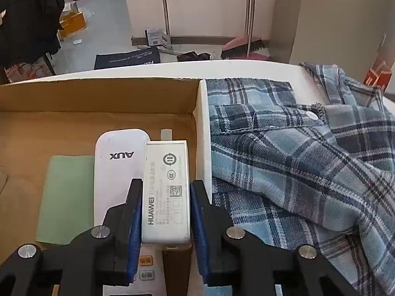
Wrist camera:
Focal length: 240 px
the white huawei adapter seen at (167, 188) grip opening ... 19 mm.
direct distance the white huawei adapter seen at (167, 188)–the blue plaid shirt seen at (323, 177) ... 109 mm.
sensor-to-blue plaid shirt seen at (323, 177) distance ... 133 mm.
nearer item, the white huawei adapter seen at (167, 188) vs the white aux remote seen at (122, 177) ... The white huawei adapter.
